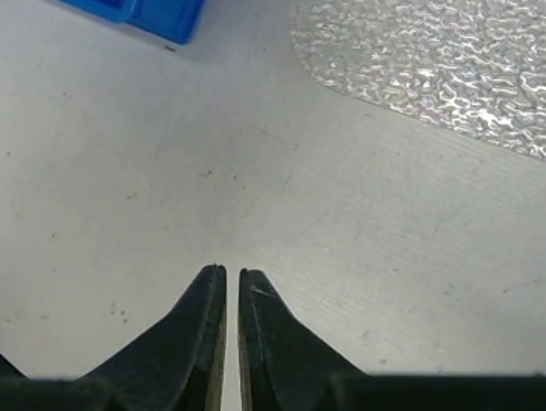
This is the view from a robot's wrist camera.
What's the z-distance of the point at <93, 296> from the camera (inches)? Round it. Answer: Roughly 21 inches from the viewpoint.
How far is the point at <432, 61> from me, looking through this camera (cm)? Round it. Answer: The camera is 41 centimetres from the point at <432, 61>.
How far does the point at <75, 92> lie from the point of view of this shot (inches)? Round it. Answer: 22 inches from the camera.
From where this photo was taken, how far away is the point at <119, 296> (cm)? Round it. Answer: I'd say 53 centimetres.
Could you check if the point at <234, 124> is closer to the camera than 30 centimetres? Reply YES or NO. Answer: NO
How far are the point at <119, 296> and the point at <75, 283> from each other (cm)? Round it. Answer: Straight line: 5 centimetres.
